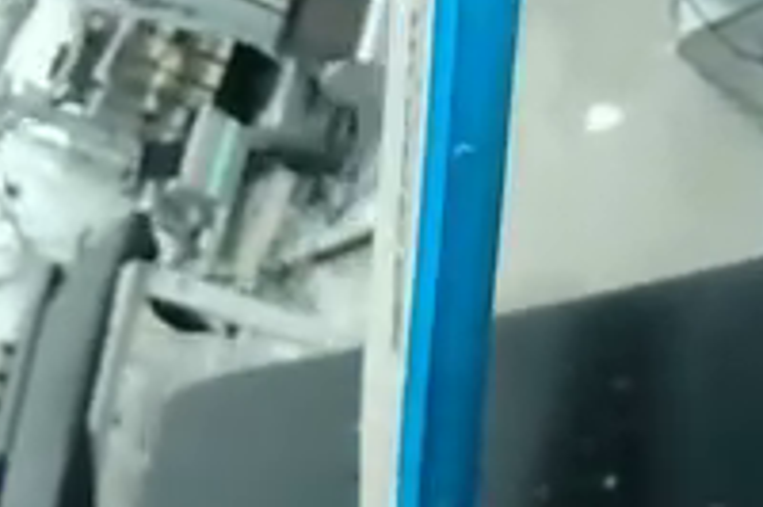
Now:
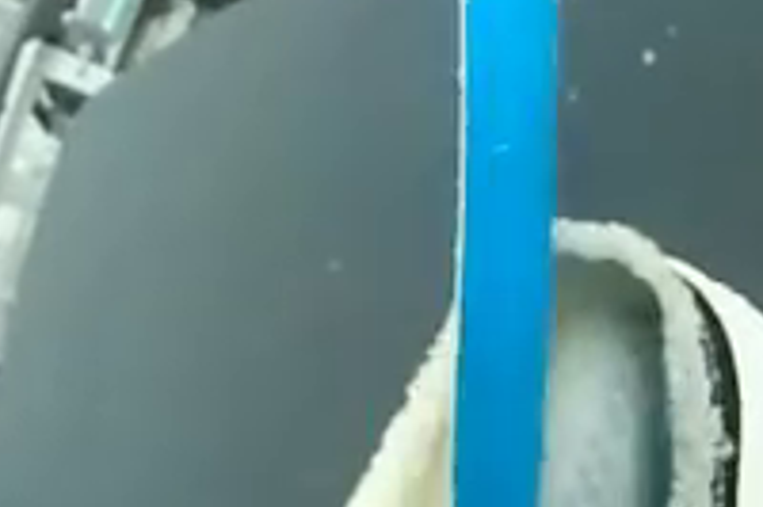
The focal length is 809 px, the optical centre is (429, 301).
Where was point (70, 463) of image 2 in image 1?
out of view
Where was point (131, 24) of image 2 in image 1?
[234, 191]
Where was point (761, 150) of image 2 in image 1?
out of view
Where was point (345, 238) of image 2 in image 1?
out of view
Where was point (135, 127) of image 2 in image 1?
[214, 453]
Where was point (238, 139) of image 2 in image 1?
out of view
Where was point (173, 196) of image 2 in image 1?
out of view
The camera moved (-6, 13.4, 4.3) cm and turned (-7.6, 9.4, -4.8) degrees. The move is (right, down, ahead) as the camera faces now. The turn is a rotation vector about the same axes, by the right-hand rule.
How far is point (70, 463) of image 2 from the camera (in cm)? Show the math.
In image 1: out of view, so can't triangulate
Depth: about 41.7 cm
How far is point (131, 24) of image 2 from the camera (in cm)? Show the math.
In image 1: (234, 191)
Lens distortion: too large to triangulate
Depth: about 283.0 cm
